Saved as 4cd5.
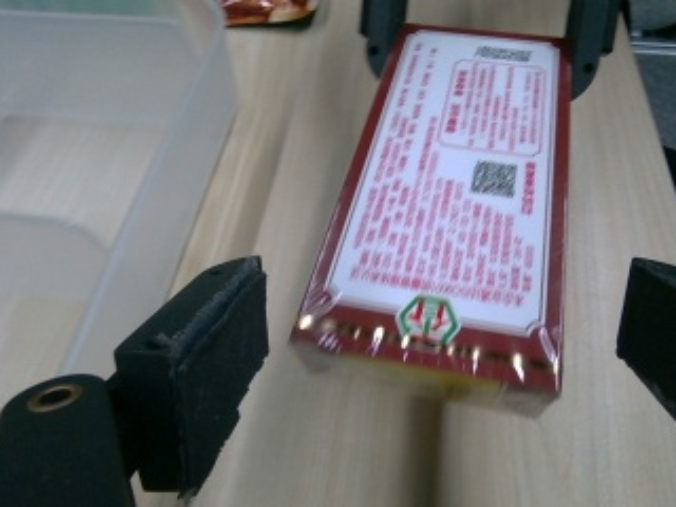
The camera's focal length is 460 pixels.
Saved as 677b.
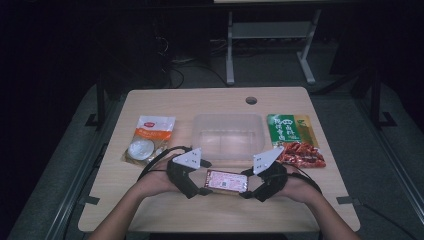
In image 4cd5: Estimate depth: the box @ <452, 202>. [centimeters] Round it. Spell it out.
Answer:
Twelve centimetres
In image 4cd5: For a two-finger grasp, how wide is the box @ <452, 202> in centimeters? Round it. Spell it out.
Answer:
Six centimetres
